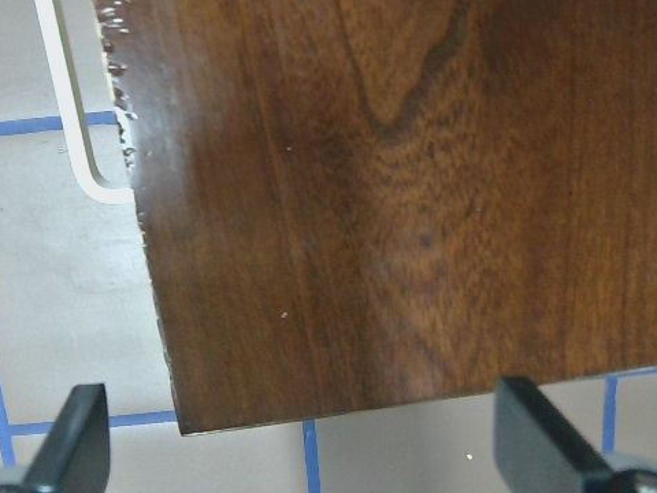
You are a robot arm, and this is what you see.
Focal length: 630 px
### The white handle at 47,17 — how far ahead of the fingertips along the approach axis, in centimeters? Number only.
13.6

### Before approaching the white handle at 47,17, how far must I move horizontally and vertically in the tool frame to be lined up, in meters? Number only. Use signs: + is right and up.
(-0.103, 0.110)

